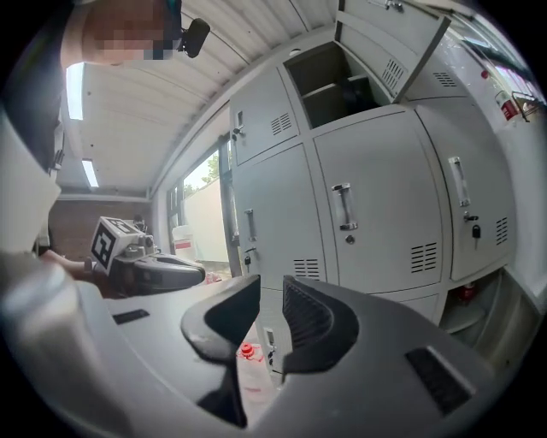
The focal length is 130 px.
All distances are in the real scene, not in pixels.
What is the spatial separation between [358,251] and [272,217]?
9.89 inches

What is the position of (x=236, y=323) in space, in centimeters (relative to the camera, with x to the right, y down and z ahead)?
(-2.5, 7.3, 7.0)

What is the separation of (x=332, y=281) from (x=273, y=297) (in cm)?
20.8

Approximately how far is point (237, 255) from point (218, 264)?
23.77 inches

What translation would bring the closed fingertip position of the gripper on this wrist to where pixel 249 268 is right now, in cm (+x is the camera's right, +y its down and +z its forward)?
(-7.5, 13.6, 33.1)

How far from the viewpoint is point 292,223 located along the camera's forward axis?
35.4cm

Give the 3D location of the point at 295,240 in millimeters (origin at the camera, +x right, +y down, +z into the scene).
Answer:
(62, 71, 350)

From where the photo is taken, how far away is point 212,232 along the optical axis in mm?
1913

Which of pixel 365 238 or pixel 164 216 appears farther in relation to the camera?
pixel 164 216

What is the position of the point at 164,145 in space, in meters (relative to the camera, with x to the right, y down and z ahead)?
(-1.983, -1.286, 1.775)

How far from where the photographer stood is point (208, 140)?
172.9 cm

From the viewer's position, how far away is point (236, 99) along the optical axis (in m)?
0.498

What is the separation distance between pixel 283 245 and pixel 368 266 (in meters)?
0.230

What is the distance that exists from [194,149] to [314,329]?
2.509m

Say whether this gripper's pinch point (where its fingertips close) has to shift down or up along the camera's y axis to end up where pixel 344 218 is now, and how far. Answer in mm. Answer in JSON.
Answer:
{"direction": "up", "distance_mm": 45}

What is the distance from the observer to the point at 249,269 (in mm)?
437

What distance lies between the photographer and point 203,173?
2081mm

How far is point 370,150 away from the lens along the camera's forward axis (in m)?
0.244

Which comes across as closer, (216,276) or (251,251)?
(251,251)

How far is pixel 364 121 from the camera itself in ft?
0.797

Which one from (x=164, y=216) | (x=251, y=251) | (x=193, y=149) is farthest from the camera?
(x=164, y=216)

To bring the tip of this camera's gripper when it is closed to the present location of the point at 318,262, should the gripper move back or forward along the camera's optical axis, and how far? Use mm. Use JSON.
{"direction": "forward", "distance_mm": 208}

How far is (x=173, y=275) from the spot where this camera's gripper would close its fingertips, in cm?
14.0

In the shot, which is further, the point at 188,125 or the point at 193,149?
the point at 193,149

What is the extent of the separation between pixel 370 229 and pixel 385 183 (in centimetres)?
11.0

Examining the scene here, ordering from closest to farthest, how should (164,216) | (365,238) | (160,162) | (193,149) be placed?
1. (365,238)
2. (193,149)
3. (160,162)
4. (164,216)

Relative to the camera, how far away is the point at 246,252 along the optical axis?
1.457ft
